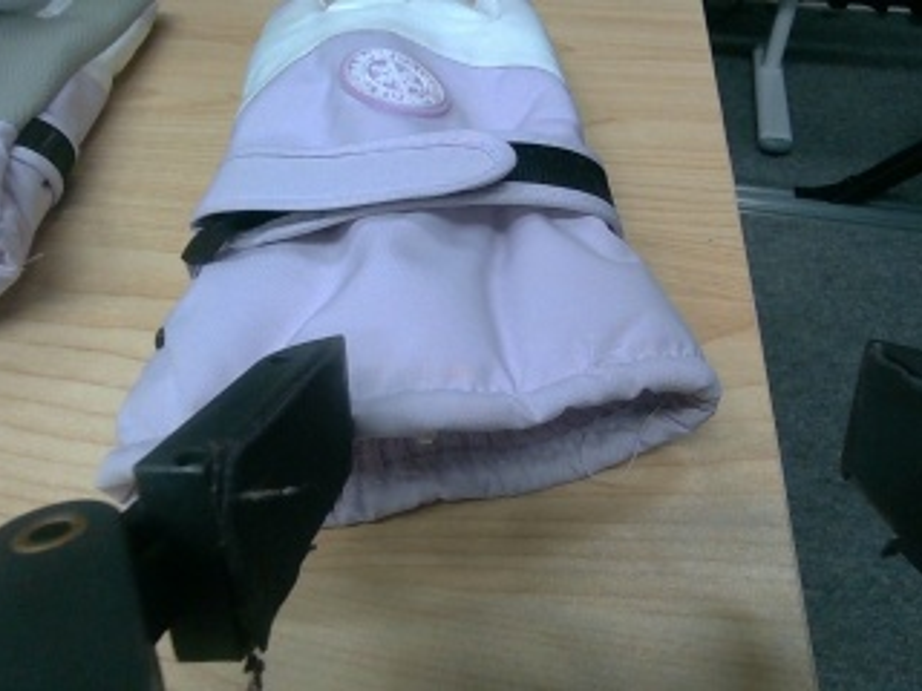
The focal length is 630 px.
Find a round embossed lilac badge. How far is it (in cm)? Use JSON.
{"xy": [390, 79], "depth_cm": 17.3}
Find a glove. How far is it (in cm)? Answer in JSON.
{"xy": [407, 223], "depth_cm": 11.5}
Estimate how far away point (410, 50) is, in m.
0.189
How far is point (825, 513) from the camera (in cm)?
78.8
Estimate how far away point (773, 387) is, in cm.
91.8
